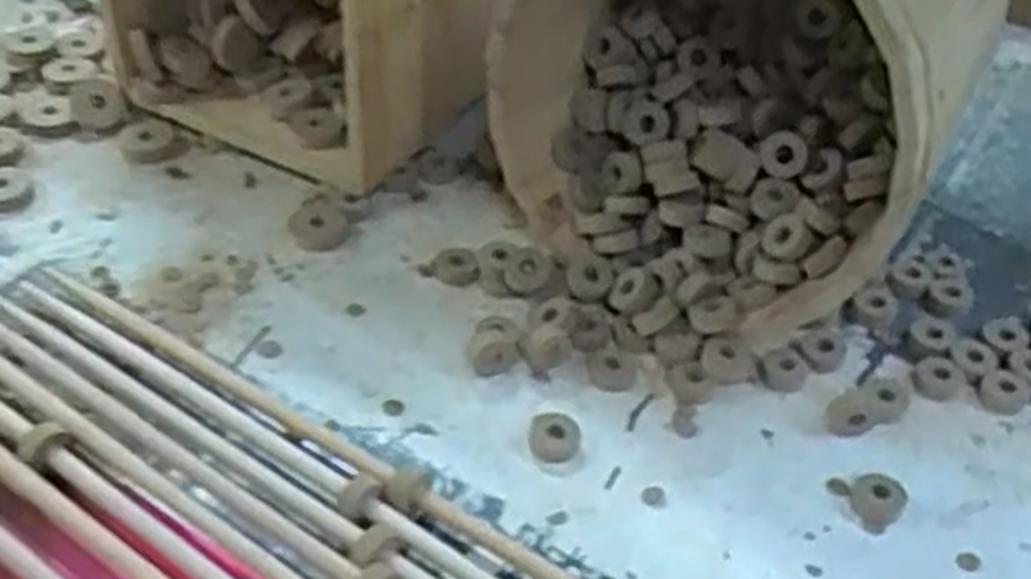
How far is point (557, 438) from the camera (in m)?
0.540
